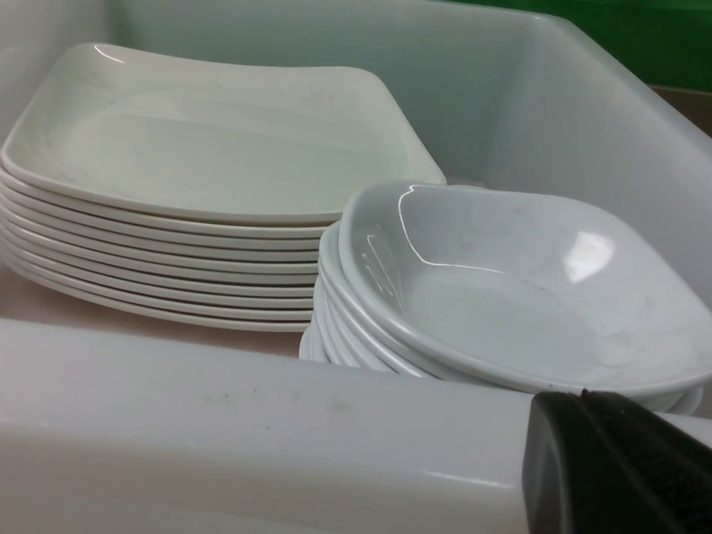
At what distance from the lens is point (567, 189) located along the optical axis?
439 millimetres

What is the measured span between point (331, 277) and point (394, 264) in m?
0.051

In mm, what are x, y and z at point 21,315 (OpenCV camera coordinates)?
(-183, 27, 361)

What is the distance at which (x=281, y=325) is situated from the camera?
0.348 m

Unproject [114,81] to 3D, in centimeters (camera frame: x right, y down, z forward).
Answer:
(-16.8, -12.9, 46.2)

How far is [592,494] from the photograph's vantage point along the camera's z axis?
3.57 inches

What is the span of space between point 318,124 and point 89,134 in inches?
6.00

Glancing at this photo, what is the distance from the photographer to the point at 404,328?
0.185 m

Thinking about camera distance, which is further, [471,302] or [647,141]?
[647,141]

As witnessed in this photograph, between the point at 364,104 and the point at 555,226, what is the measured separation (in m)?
0.249

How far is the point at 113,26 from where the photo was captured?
1.750 ft

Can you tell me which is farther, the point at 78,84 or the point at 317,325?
the point at 78,84

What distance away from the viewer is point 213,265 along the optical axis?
1.086 feet

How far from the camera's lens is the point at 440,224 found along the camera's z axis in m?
0.271

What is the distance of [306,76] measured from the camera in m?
0.514

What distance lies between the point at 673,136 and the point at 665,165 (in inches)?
0.65

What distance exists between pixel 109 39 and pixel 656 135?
0.408 meters

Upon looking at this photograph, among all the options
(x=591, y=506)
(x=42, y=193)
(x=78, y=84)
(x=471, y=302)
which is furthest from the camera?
(x=78, y=84)

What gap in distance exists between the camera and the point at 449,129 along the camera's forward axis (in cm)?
59.8

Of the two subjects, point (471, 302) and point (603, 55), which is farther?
point (603, 55)

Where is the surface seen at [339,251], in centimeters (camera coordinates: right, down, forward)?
(-0.5, -0.5, 21.8)

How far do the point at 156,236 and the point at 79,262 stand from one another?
5.2cm

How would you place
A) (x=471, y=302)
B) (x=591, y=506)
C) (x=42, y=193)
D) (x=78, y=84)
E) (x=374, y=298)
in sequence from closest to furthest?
(x=591, y=506)
(x=374, y=298)
(x=471, y=302)
(x=42, y=193)
(x=78, y=84)
